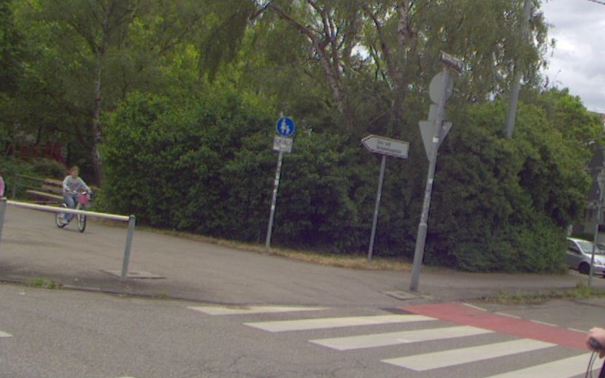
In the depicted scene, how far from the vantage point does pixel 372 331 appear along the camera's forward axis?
979cm

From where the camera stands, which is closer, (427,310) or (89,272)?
(89,272)

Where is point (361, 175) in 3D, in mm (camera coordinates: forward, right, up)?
(19326, 1536, 309)

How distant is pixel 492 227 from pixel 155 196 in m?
9.86

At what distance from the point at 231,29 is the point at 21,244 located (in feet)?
37.1

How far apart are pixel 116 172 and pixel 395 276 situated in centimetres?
910

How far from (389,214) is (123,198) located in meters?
7.30

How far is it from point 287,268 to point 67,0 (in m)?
19.4

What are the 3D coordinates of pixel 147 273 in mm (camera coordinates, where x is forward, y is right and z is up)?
(11690, -2281, -1217)

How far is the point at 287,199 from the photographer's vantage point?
60.2 ft

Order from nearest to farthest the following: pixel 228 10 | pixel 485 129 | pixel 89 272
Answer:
pixel 89 272 → pixel 228 10 → pixel 485 129

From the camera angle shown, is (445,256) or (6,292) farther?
(445,256)

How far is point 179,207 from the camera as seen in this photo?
2022 centimetres

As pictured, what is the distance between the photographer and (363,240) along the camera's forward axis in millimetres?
19876

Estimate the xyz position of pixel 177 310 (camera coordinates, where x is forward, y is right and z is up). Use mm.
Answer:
(9531, -1503, -1432)

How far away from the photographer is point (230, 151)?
64.6 ft

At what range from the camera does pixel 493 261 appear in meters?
21.5

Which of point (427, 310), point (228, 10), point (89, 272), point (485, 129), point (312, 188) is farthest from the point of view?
point (485, 129)

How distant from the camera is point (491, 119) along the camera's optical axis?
975 inches

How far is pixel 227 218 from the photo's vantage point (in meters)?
19.7

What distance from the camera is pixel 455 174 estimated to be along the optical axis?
19.6m

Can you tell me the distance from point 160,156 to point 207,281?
9.24 m

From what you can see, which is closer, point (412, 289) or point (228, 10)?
point (412, 289)
